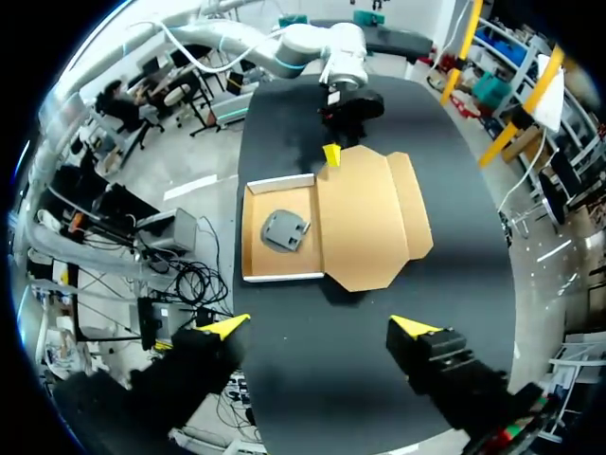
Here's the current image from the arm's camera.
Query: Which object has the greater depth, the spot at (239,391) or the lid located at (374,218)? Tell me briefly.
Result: The farther one is the spot at (239,391).
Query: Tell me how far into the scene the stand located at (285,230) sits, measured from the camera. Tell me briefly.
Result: 0.373 m or so.
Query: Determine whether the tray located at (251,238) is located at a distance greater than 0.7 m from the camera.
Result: no
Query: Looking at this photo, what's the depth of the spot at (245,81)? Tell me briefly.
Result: 1.245 m.
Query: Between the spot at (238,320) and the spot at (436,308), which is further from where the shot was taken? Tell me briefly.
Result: Probably the spot at (436,308).
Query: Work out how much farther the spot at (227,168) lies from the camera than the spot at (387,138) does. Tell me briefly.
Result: Looks like 0.906 m.
